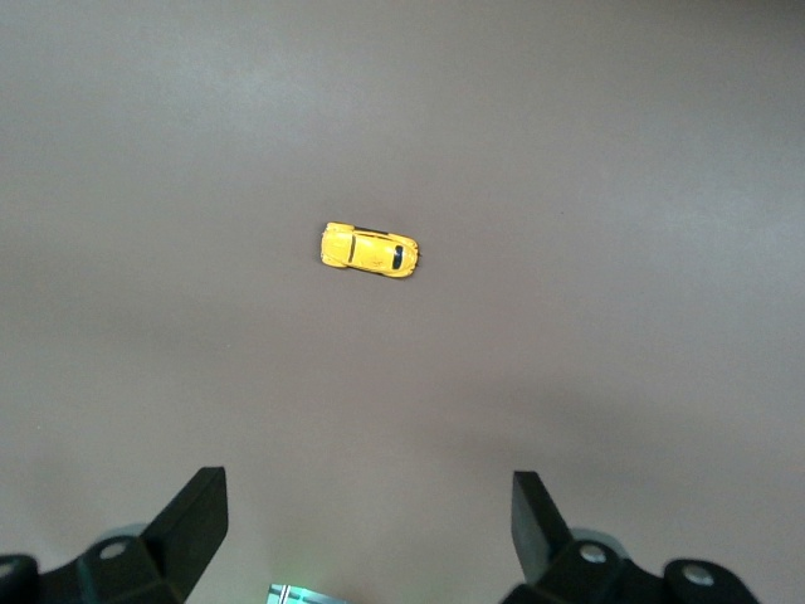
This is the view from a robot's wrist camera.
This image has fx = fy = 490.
fingertips to the car @ (369, 252): 0.38 m.
